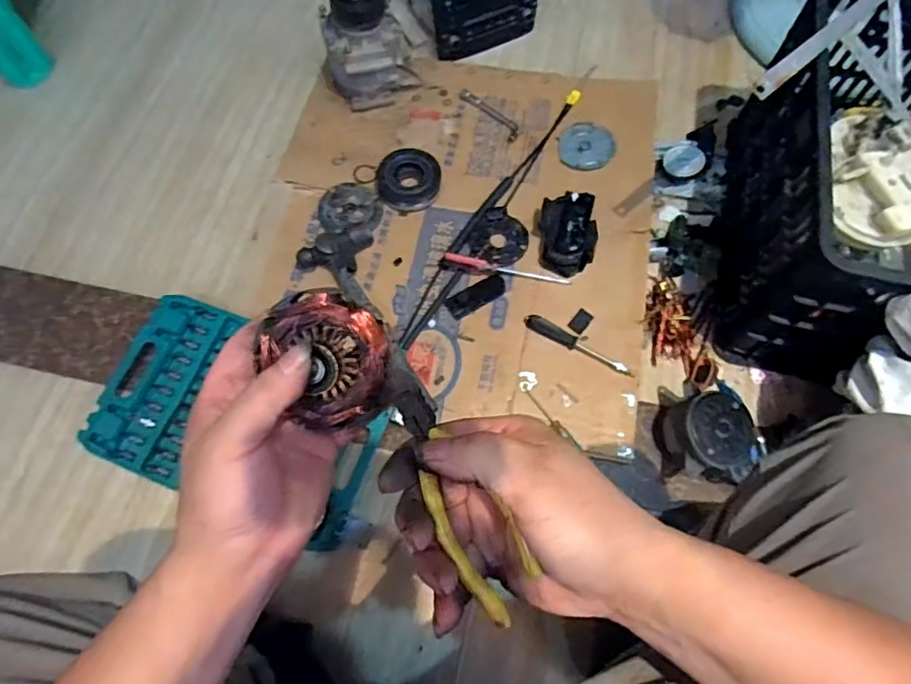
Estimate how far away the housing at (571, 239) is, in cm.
87.0
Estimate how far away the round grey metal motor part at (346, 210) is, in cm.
91.8
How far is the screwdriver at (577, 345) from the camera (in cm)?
81.5
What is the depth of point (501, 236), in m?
0.891
